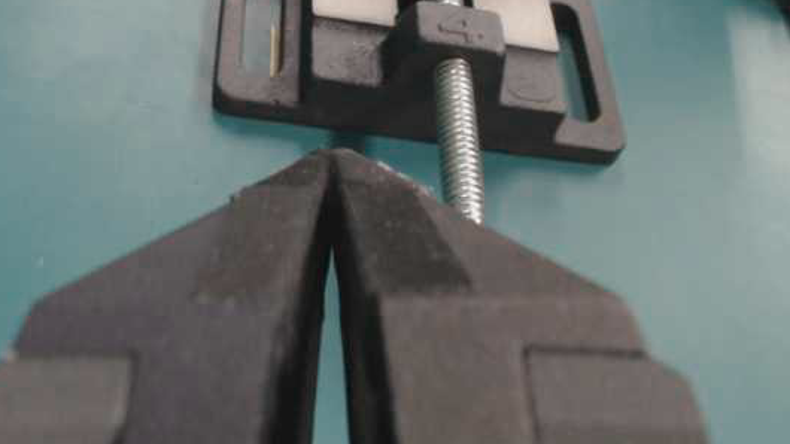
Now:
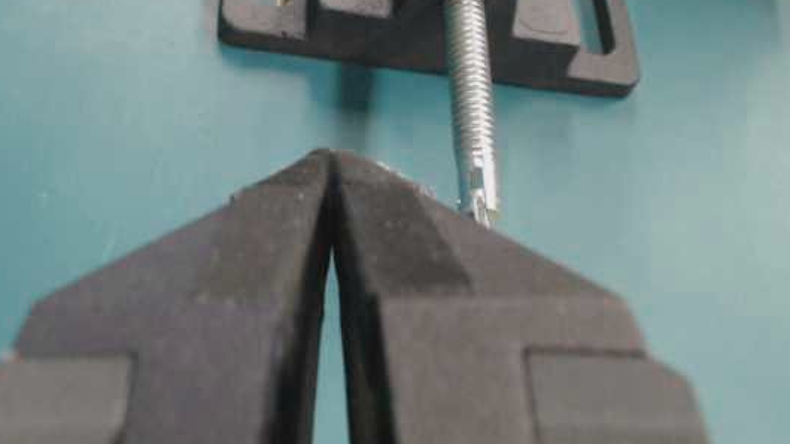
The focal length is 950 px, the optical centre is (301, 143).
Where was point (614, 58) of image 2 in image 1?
[600, 125]
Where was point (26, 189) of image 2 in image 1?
[23, 256]
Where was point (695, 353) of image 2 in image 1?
hidden
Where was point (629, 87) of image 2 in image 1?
[615, 153]
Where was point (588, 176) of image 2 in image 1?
[576, 241]
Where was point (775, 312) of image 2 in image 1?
[765, 375]
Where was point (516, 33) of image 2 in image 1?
[504, 101]
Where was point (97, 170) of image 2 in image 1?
[94, 237]
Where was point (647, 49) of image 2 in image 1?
[632, 117]
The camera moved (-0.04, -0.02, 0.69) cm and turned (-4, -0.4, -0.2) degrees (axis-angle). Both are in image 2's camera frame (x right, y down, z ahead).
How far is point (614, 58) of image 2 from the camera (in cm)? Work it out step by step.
Match in image 1: (600, 125)
Lens distortion: small
With the camera's turn undone = (600, 125) rotated by (4, 0.4, 0.2) degrees = (609, 59)
Disparity in x = 609 - 614 = -5 px, too small to triangulate
Depth ≈ 37.3 cm
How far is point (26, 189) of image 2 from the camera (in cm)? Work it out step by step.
Match in image 1: (23, 256)
Lens distortion: small
With the camera's turn undone = (23, 256) rotated by (4, 0.4, 0.2) degrees = (31, 188)
Disparity in x = 31 - 26 = 5 px, too small to triangulate
Depth ≈ 30.0 cm
